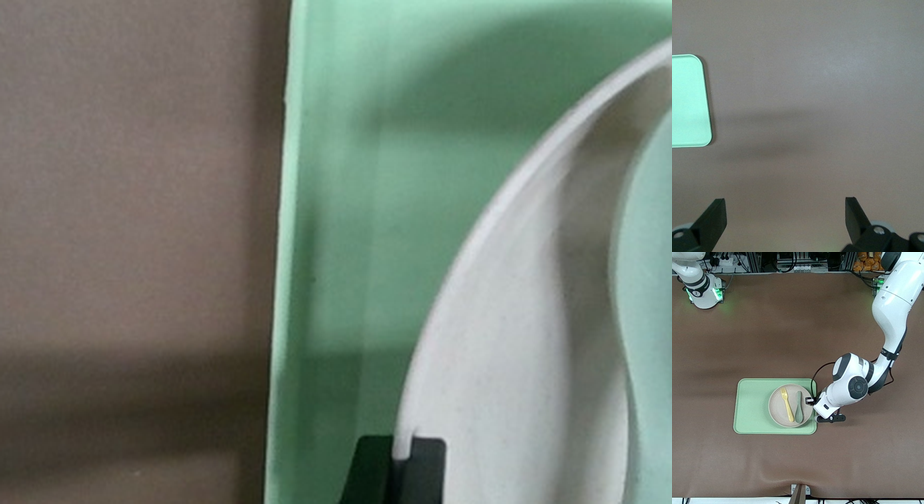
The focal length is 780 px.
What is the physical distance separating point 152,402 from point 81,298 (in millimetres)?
31

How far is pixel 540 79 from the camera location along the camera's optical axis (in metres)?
0.187

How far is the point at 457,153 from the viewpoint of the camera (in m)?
0.186

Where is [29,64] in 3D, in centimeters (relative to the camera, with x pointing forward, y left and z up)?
(16.7, 6.2, 3.9)

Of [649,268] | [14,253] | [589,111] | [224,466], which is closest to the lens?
[589,111]

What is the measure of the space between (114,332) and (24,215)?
0.108 ft

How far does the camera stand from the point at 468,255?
136mm

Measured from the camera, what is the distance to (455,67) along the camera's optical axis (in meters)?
0.180

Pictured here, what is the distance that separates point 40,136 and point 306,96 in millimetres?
56

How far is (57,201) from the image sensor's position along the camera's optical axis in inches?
6.93

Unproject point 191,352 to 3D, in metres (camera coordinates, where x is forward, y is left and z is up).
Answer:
(0.192, 0.034, -0.024)

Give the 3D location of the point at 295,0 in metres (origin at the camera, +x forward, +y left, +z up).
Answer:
(0.161, 0.008, 0.052)

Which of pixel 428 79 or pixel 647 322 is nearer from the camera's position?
pixel 647 322

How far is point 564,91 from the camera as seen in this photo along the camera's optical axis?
190 millimetres

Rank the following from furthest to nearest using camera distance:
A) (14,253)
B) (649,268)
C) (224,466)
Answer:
(224,466) → (14,253) → (649,268)

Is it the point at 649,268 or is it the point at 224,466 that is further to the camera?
the point at 224,466

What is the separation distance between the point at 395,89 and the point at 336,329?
0.196 ft

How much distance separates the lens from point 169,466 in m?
0.199

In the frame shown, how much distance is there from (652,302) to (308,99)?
88 millimetres

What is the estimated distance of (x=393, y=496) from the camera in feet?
0.461

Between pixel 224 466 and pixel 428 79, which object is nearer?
pixel 428 79

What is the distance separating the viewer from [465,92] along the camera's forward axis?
18.3cm
